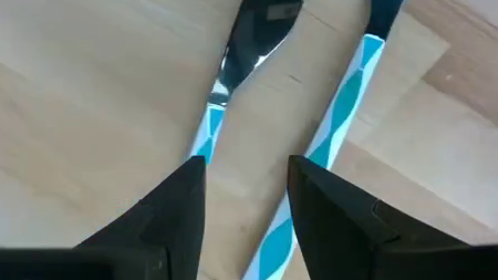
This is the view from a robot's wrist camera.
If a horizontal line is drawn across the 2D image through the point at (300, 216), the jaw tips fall above it.
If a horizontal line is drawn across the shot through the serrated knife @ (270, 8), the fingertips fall below it.
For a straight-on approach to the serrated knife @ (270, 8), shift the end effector 1 cm to the right and 5 cm up.
